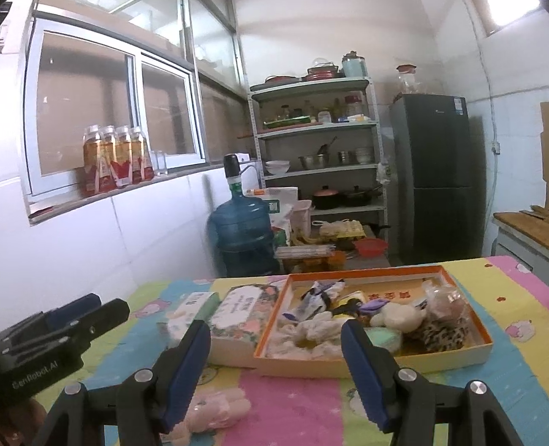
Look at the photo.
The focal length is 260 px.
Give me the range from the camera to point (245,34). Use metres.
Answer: about 2.135 m
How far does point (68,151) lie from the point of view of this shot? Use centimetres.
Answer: about 52.2 cm
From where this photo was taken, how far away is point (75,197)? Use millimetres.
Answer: about 533 mm
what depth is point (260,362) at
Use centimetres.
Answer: about 27.6 cm
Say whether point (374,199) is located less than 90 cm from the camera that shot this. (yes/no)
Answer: no
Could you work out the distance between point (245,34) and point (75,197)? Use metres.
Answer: about 2.469 m
